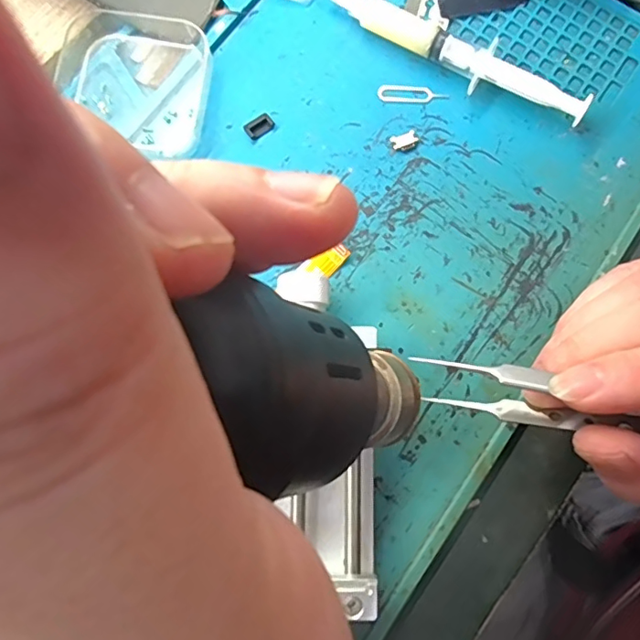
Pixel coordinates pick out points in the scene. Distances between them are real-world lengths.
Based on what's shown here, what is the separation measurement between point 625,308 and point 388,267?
9.7 centimetres

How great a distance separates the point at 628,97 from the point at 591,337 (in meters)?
0.145

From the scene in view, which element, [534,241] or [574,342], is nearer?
[574,342]

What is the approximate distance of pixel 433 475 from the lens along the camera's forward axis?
0.215 metres

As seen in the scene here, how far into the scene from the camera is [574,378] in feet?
0.497

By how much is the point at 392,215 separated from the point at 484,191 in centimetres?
4.3

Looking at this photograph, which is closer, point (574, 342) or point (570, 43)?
point (574, 342)

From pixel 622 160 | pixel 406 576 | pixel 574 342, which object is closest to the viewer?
pixel 574 342

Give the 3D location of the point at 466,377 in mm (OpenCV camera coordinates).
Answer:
(61, 23, 220)

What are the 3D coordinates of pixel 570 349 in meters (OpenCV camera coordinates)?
(0.079, 0.009, 0.166)

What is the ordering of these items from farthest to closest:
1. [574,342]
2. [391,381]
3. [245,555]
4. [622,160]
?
[622,160] > [574,342] > [391,381] > [245,555]

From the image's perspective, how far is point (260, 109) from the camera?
0.245 m

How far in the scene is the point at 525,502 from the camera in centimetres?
21.5

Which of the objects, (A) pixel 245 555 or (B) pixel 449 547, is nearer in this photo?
(A) pixel 245 555

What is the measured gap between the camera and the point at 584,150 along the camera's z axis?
0.235m

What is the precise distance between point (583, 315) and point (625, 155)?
105 mm

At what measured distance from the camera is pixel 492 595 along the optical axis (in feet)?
0.690

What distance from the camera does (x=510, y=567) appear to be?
0.692 feet

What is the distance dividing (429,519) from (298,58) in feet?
0.694

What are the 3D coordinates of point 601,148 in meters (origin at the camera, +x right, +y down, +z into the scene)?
(0.128, -0.078, 0.234)

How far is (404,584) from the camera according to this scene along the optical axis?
0.682 feet

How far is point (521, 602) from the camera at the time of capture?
15.26 inches
